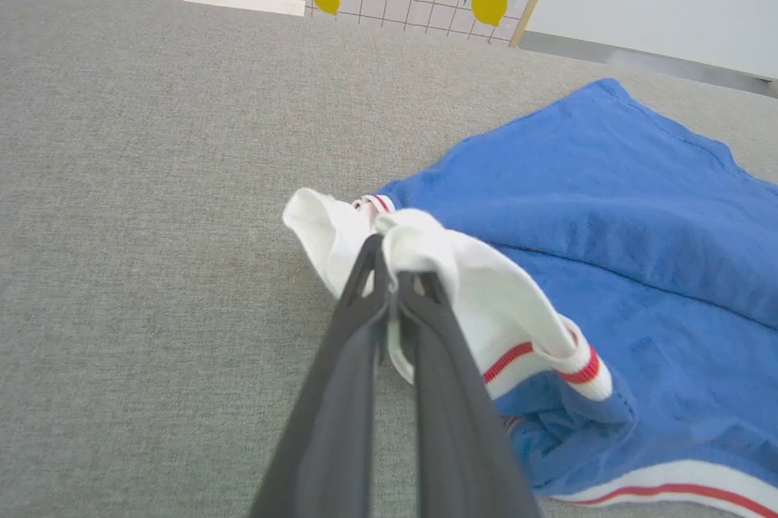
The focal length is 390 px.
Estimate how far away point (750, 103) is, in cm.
42.2
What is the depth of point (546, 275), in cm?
20.1
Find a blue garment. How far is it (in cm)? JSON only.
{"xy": [733, 313], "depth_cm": 20.6}
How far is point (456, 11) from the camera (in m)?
0.828
